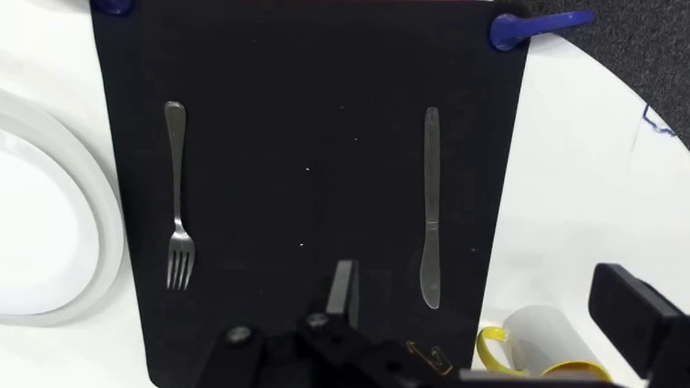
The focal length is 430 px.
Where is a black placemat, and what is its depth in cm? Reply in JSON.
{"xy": [307, 82], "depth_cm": 37.8}
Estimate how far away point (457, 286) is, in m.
0.46
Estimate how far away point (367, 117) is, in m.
0.39
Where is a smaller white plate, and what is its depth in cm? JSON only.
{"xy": [46, 228], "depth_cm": 40.9}
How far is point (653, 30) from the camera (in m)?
1.07
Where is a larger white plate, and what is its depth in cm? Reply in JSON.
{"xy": [24, 120], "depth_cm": 36.2}
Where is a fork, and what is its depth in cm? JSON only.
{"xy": [182, 244], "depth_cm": 42.6}
